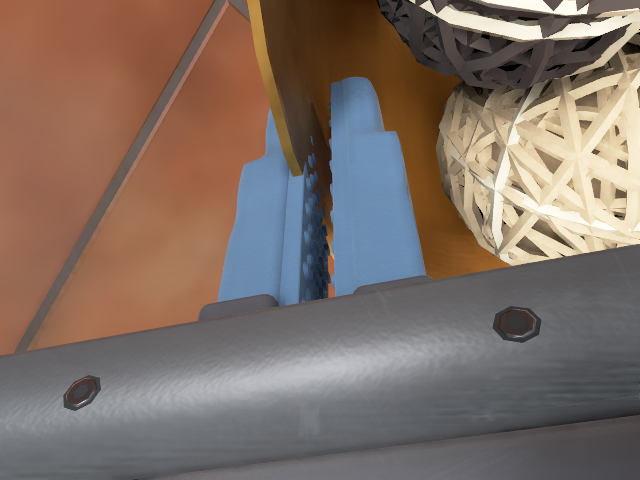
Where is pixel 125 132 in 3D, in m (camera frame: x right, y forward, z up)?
(-0.106, 0.309, 0.058)

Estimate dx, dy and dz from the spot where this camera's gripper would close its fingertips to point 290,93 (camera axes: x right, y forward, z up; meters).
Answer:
(-0.008, -0.035, -0.002)

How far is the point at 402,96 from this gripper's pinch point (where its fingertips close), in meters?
0.043

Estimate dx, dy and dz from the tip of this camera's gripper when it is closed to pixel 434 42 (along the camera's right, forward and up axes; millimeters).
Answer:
(25, -17, 14)

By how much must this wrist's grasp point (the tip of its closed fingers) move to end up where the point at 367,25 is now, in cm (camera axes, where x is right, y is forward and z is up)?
(1.1, 1.1, 2.9)

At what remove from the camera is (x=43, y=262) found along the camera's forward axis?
30.5cm

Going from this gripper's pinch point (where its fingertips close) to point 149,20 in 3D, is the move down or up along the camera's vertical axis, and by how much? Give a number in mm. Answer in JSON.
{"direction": "up", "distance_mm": 82}

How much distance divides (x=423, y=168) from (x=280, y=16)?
9.4 cm

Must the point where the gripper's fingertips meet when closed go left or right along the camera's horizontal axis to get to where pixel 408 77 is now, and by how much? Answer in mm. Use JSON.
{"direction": "right", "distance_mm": 26}

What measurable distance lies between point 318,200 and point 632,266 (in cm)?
7.1

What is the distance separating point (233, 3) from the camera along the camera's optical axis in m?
0.324

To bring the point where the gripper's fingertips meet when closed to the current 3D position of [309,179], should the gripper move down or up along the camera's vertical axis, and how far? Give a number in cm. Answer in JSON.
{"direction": "down", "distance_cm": 2.0}

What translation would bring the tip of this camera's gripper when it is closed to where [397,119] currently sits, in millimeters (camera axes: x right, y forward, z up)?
(22, 31, 6)

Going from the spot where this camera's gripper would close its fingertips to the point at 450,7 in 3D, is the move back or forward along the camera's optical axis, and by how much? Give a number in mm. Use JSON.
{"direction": "back", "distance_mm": 29}

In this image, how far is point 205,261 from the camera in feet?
1.230

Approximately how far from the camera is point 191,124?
33.3 cm

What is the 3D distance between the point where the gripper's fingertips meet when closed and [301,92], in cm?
2.3

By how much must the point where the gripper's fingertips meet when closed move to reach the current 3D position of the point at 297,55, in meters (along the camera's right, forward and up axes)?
(-0.007, -0.022, 0.010)

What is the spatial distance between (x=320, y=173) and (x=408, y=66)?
7.3 cm

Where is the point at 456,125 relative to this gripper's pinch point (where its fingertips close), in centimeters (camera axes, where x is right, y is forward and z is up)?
(4.0, 2.6, 0.4)
